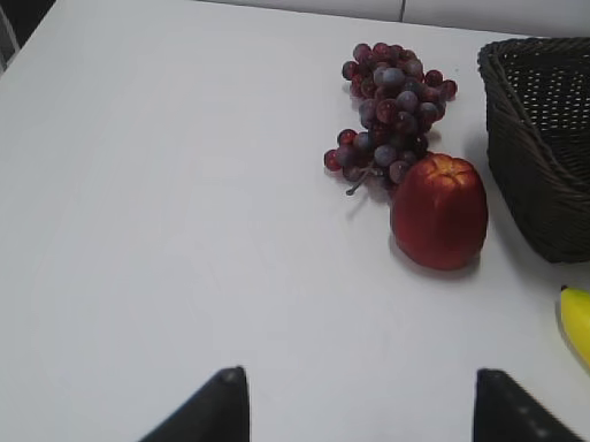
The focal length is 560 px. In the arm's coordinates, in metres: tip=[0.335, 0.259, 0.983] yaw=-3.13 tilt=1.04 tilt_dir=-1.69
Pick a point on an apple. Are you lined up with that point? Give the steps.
Apple: pixel (441, 210)
Spot straight below the gripper: below the image
Gap right in the image ≈ 0.097 m
Gap up in the image ≈ 0.227 m
Image right, in the arm's axes = (cos(yaw), sin(yaw)) = (cos(-3.13), sin(-3.13)) = (-1.000, -0.012)
Image up, in the arm's axes = (-sin(yaw), cos(yaw)) = (0.012, -1.000)
Move = gap right * image right + gap up * image up = 0.097 * (-1.000, -0.012) + 0.227 * (0.012, -1.000) = (-0.094, -0.228) m
Goal = tip + move = (0.335, 0.259) + (-0.094, -0.228) = (0.241, 0.031) m
Distance to move = sqrt((-0.094)^2 + (-0.228)^2) = 0.247 m
Lined up (within 0.02 m)? 0.247 >= 0.02, so no
